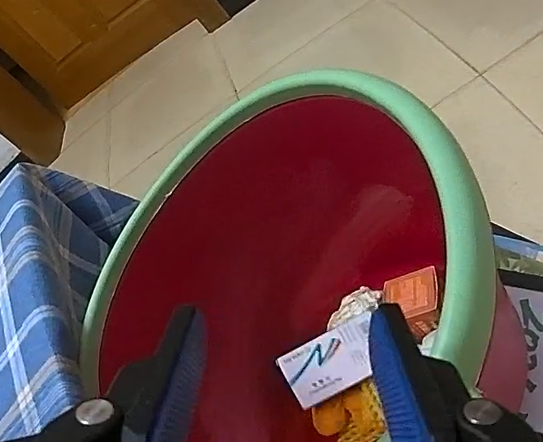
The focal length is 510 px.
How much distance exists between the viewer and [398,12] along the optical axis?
1.198 meters

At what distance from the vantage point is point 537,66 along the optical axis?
33.88 inches

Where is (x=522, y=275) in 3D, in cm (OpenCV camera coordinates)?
(21.5, 4.9, 39.2)

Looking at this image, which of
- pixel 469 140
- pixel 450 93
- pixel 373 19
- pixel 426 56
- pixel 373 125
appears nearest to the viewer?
pixel 373 125

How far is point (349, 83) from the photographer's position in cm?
24.1

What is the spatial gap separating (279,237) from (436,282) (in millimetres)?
134

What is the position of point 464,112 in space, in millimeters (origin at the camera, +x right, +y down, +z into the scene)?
(374, -206, 909)

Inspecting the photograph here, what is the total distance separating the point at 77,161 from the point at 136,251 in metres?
1.615

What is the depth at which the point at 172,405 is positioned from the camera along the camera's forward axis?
9.2cm

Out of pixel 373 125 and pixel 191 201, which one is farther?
pixel 191 201

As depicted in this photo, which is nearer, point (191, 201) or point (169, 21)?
point (191, 201)

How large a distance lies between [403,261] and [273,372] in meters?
0.147

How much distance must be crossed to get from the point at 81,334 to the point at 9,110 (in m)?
1.846

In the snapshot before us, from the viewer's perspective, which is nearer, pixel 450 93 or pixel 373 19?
pixel 450 93

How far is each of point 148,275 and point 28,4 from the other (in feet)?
6.263

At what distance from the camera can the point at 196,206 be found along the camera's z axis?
13.72 inches

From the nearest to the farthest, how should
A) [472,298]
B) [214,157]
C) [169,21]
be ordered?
[472,298] < [214,157] < [169,21]

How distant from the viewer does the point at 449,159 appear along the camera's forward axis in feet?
0.629

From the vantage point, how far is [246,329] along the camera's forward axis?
0.412 m

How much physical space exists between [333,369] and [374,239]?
0.367 ft

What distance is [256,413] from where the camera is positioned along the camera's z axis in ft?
1.284

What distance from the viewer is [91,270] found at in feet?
1.429

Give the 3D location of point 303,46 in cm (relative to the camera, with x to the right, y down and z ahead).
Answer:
(8.8, -48.5, 134.5)
